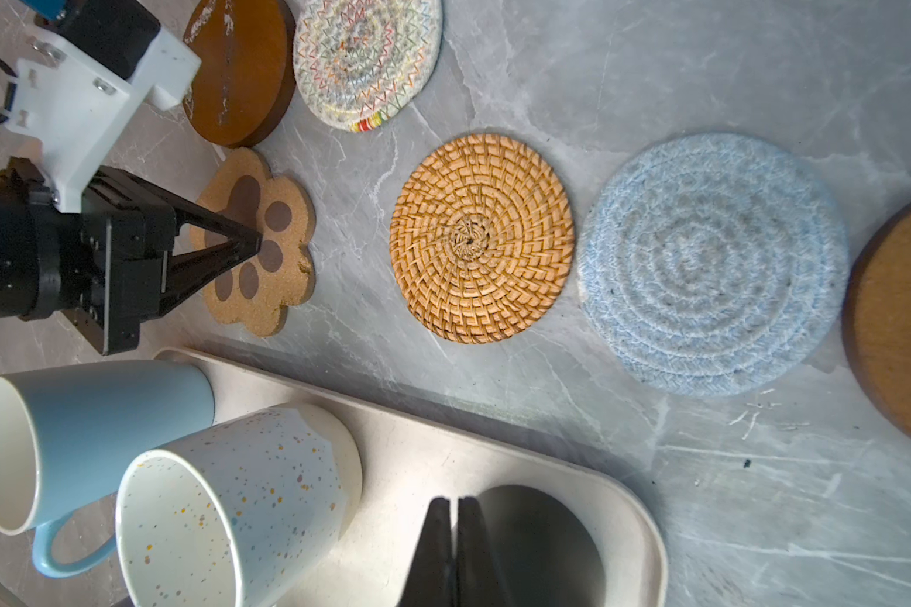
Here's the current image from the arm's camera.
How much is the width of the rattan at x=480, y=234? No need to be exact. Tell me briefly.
That'd be about 0.11 meters.
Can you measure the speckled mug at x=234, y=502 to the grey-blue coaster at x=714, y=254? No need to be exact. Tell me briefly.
Best guess: 0.23 meters.
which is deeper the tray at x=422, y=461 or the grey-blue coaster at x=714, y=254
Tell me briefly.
The more distant is the tray.
